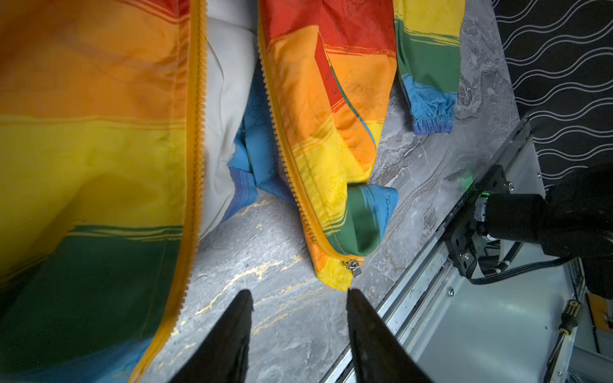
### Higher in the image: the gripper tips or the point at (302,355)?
The gripper tips.

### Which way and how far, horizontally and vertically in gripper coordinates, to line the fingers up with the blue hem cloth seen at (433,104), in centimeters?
Right 17 centimeters / up 5 centimeters.

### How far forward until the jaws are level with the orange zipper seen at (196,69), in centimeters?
7 centimeters.

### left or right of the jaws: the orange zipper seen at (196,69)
Left.

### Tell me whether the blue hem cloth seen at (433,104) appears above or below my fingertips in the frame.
Above.

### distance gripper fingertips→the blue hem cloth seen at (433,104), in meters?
0.28 meters.

